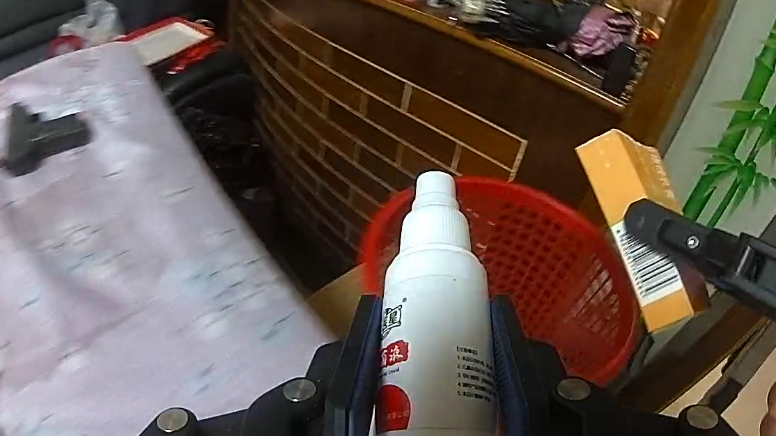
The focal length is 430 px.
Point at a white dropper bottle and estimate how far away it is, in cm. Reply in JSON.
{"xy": [437, 347], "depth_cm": 9.3}
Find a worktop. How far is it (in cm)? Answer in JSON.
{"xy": [92, 291], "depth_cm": 23.1}
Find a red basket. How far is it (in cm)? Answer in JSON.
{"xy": [552, 270], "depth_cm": 37.9}
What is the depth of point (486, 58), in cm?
54.0
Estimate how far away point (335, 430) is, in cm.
6.9
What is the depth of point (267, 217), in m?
1.016
